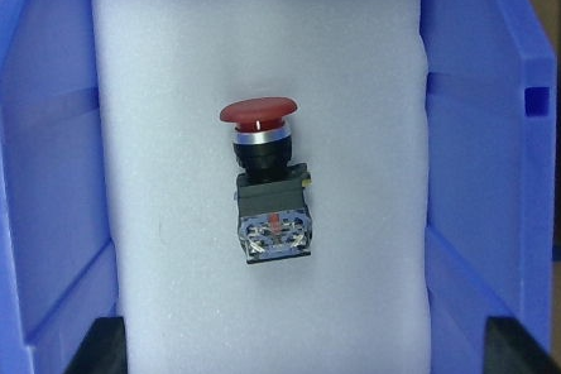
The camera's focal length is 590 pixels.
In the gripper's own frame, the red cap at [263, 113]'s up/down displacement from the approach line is 5 centimeters up.
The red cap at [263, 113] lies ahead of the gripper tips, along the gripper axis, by 12 centimeters.
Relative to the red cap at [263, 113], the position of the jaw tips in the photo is lower.
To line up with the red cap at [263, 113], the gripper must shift left.
